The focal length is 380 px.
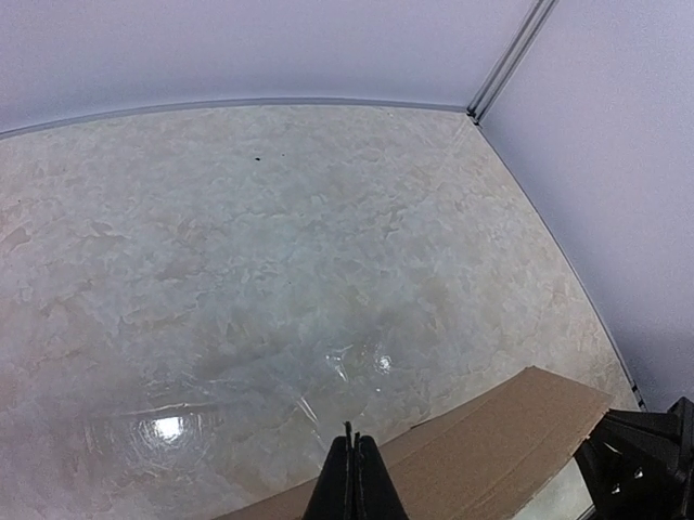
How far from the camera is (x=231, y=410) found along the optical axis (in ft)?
1.037

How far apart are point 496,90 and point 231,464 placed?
808mm

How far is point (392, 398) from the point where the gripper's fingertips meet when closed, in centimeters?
29.0

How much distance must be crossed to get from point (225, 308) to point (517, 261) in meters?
0.413

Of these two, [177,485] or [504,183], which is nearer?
[177,485]

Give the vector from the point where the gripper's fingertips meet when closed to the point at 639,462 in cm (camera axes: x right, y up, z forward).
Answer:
(15.5, -5.7, 4.9)

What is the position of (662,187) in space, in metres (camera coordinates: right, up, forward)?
(0.492, 0.114, 0.452)

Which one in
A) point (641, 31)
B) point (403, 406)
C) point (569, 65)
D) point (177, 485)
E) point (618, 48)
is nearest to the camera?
point (177, 485)

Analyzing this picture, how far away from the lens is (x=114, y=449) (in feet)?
0.858

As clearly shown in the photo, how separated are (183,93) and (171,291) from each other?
0.336 metres

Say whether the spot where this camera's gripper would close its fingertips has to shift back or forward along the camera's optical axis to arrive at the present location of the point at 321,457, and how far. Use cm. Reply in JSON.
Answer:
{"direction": "forward", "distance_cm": 22.2}

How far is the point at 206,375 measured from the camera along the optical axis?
325mm

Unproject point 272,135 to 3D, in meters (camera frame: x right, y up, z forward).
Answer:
(-0.107, 0.178, 0.519)

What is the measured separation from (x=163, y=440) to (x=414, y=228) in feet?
1.275

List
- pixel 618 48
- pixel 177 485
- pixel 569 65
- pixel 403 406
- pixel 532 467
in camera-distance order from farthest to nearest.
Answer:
pixel 569 65, pixel 618 48, pixel 403 406, pixel 177 485, pixel 532 467

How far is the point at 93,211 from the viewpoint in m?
0.372

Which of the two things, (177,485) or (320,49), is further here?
(320,49)

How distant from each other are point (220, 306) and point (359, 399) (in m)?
0.165

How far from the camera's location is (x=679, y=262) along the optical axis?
44.0 cm

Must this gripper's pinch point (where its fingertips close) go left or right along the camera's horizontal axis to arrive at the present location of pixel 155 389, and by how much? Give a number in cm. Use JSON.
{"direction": "left", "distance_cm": 17.5}

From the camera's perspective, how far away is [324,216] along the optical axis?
467 millimetres

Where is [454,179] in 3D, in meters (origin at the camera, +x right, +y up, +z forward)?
(0.171, 0.130, 0.589)

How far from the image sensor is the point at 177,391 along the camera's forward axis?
0.309 metres

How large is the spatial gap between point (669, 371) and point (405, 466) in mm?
599

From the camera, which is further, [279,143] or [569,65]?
[569,65]

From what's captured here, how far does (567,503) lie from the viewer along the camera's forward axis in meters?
0.345

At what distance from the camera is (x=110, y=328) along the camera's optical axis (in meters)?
0.316
